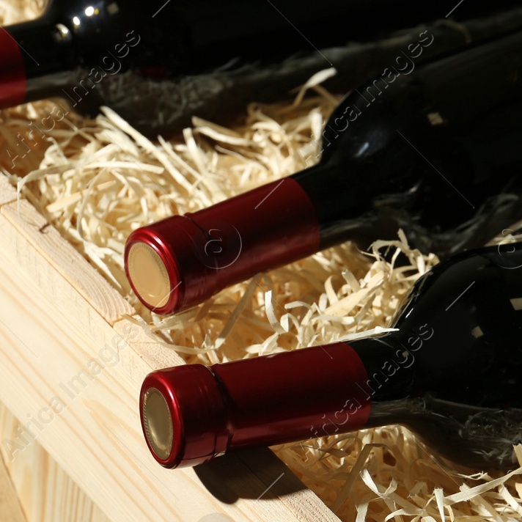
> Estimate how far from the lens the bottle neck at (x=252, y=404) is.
Roughly 13.7 inches
